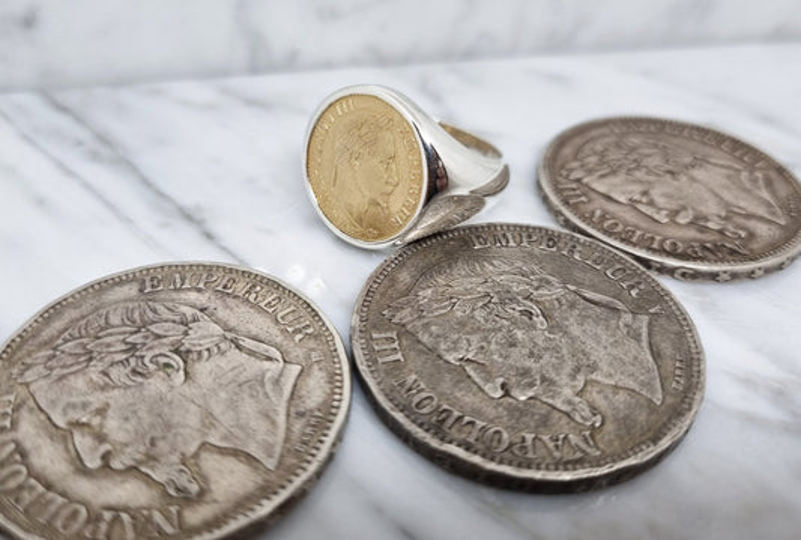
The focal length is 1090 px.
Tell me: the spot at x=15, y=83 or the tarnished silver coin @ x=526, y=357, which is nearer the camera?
the tarnished silver coin @ x=526, y=357
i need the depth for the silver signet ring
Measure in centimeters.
12.4 centimeters
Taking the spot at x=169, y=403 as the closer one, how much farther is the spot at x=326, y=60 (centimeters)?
5.6 centimeters
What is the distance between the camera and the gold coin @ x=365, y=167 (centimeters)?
12.6 centimeters
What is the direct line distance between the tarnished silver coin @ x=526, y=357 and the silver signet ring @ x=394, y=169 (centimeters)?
2.7 centimeters
